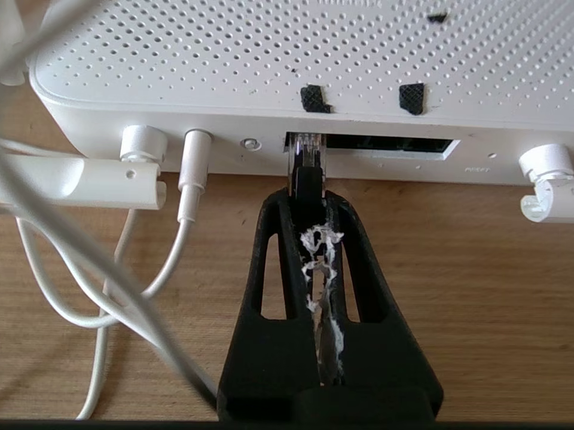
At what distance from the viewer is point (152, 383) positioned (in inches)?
4.40

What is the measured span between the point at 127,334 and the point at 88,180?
0.048 metres

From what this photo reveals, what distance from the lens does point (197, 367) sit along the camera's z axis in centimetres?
11.4

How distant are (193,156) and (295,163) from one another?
3.0 cm

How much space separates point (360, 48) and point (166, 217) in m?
0.084

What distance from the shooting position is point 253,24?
0.402 ft

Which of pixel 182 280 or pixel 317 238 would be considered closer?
pixel 317 238

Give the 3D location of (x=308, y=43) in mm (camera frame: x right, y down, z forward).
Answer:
(6, -53, 121)

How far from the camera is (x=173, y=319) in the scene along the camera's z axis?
0.120 metres

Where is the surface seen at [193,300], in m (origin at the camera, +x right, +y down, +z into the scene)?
(-0.030, 0.027, 0.123)

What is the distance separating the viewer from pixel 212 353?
11.8 centimetres

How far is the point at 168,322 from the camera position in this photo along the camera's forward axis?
0.120 metres

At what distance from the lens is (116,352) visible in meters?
0.114

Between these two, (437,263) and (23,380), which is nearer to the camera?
(23,380)

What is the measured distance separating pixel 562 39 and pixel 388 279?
0.319 feet

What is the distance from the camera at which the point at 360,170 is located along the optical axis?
0.140 m

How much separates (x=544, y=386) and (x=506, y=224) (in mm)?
54

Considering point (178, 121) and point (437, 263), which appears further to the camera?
point (437, 263)

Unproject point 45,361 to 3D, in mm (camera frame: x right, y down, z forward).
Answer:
(-72, 43, 111)

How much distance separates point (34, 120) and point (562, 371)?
0.658 feet

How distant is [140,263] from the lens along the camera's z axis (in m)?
0.126
